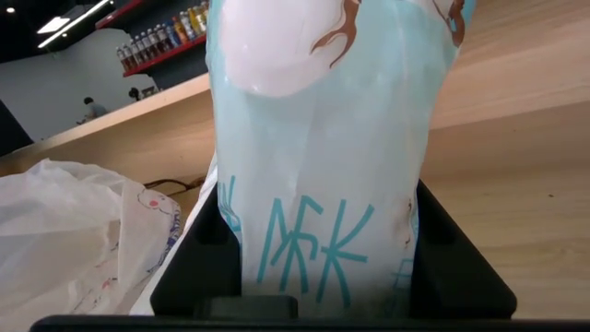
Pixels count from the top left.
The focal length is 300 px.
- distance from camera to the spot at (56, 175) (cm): 38
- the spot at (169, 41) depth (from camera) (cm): 204
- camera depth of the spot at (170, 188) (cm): 58
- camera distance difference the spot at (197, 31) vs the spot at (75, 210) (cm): 158
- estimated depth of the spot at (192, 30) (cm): 197
